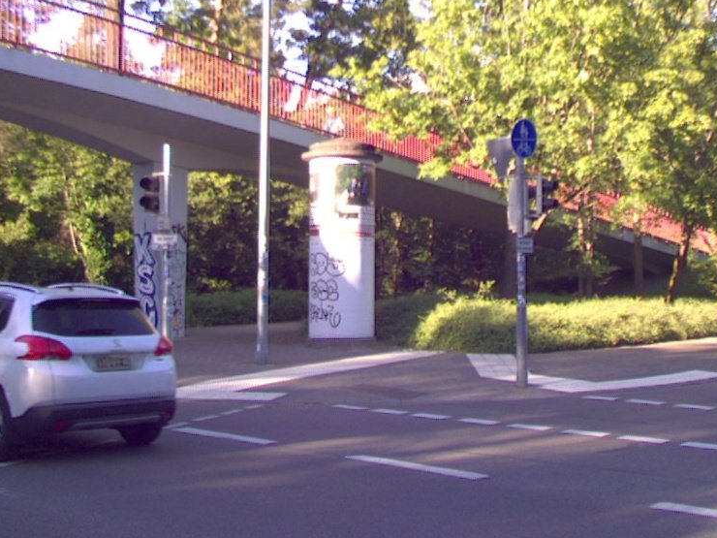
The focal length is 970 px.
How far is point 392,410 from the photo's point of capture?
1288 centimetres

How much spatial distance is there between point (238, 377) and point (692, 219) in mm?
20557

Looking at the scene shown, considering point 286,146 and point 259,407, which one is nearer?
point 259,407

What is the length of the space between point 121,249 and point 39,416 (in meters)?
26.6

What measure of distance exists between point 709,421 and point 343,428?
14.5 feet

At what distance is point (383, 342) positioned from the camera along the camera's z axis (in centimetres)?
2085

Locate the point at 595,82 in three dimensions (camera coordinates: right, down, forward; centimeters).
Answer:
(546, -417, 2229)

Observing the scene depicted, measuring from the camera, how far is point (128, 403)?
722 centimetres

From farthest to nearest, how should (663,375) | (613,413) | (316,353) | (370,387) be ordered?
(316,353), (663,375), (370,387), (613,413)

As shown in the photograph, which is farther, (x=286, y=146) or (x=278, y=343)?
(x=286, y=146)

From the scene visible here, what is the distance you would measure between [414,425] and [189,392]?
4.39 meters

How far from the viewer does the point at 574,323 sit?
20054 millimetres

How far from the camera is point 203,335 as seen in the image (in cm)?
780

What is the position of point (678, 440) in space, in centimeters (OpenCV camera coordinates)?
(332, 173, 1003)

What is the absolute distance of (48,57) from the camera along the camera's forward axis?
58.4 feet

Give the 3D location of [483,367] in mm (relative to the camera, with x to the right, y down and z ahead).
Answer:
(2211, 1703, 17164)

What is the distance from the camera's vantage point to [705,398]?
13509 mm

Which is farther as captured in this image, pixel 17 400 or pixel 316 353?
pixel 316 353

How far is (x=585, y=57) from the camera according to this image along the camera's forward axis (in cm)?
2068

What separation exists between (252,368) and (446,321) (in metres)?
11.9

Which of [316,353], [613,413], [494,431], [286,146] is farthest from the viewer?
[286,146]

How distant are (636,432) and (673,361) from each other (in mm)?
7880

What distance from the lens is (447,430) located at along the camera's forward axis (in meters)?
10.9
